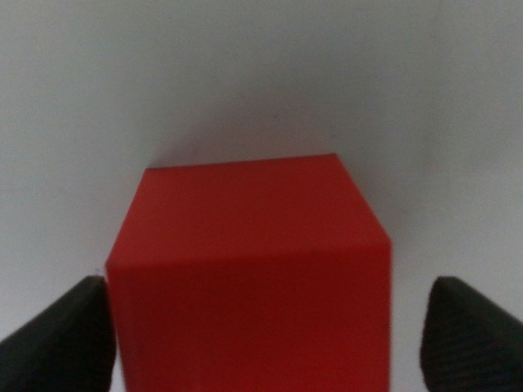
**Question:** How far sideways, vertically and forward or back is the red cube located at (249,262) from the tool tip (cm)? Positive means right and down and forward.
**Answer:** [-0.4, -2.7, -2.1]

